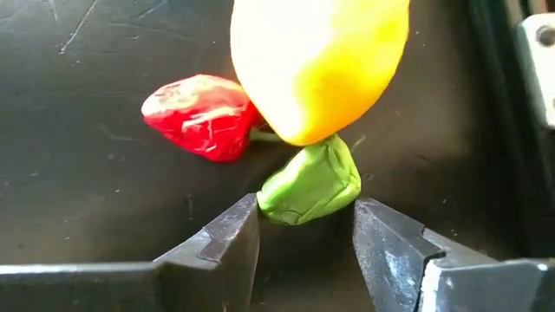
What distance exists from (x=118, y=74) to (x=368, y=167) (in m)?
0.109

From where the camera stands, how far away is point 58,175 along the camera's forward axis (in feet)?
0.337

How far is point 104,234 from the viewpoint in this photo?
10.3 cm

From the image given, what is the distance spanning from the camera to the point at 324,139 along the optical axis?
0.318 ft

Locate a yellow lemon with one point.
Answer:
(320, 60)

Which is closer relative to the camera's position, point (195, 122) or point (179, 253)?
point (179, 253)

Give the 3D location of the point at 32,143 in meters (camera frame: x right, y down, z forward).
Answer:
(-0.092, -0.005, 0.102)

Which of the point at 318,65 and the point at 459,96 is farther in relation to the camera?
the point at 459,96

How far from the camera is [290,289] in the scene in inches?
4.40

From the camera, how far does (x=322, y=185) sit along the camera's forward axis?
9.9 centimetres

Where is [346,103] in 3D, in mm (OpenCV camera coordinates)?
(19, -16, 84)

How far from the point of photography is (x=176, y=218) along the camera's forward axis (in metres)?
0.108

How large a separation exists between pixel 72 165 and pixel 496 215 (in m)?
0.179

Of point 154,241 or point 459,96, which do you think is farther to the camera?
point 459,96

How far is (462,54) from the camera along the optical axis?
0.132m

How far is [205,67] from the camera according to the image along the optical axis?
11.5 centimetres

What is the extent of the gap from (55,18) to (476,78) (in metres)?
0.181

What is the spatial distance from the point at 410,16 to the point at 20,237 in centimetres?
18.1
